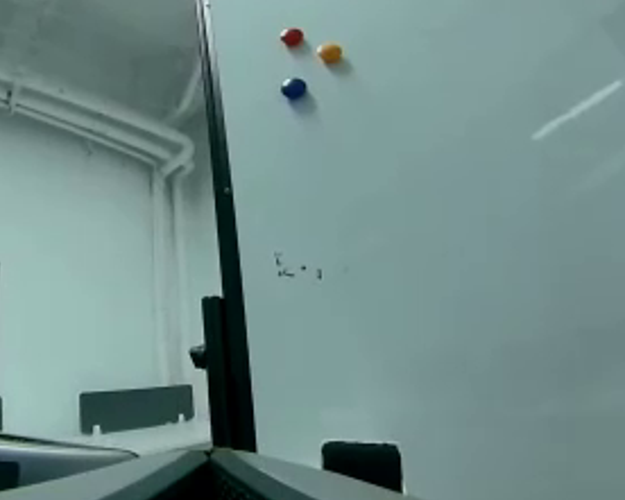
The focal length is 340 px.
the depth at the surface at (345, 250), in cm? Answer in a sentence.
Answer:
The estimated depth of the surface at (345, 250) from the camera is 33.6 cm.
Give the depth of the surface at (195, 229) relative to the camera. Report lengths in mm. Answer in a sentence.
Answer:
Measured from the camera, the surface at (195, 229) is 2463 mm away.
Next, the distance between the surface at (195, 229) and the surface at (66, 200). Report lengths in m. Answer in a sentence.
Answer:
The surface at (195, 229) and the surface at (66, 200) sit about 0.958 m from each other.
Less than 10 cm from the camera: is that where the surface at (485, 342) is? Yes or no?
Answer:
no
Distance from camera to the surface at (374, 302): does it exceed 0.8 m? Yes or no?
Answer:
no
